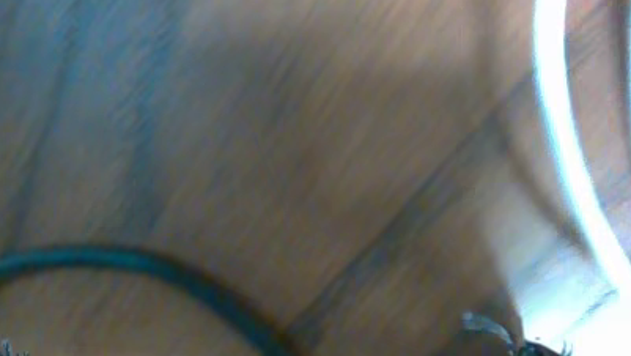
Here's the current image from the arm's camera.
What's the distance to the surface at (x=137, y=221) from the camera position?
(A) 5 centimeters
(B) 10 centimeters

(B) 10 centimeters

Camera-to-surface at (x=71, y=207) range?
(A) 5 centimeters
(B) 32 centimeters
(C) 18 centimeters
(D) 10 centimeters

(D) 10 centimeters

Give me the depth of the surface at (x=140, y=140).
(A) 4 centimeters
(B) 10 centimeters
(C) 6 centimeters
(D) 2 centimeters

(B) 10 centimeters

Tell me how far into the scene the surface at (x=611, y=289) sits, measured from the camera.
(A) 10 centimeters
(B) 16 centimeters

(A) 10 centimeters

